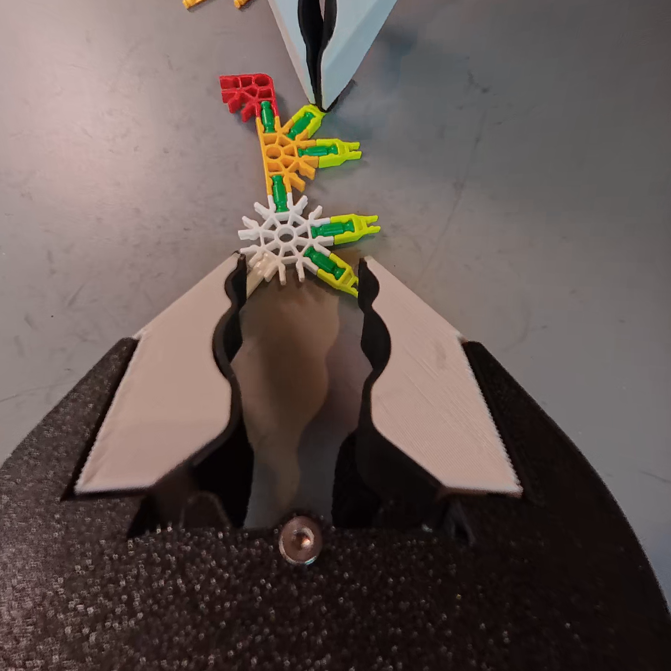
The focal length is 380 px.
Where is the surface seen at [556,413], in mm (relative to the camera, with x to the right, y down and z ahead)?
(82, 28, 153)

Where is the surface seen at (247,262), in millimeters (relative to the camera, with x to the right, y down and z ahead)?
(-37, -31, 150)

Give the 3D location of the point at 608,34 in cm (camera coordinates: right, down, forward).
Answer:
(13.2, -14.8, 18.2)

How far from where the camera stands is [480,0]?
0.181 metres

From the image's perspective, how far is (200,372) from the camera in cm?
8.4

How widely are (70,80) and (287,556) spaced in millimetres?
219

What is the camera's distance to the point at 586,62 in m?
0.179

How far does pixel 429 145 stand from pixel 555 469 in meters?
0.146

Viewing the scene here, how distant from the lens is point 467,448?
0.073m

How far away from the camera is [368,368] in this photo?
0.150 meters

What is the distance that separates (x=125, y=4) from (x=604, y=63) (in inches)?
9.31

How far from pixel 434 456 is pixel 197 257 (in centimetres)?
12.3

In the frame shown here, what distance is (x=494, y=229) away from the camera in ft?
0.534

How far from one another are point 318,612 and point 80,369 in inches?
5.38

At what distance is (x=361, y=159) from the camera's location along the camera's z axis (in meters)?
0.164

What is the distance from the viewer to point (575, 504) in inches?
2.62

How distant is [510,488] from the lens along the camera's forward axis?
0.068 metres
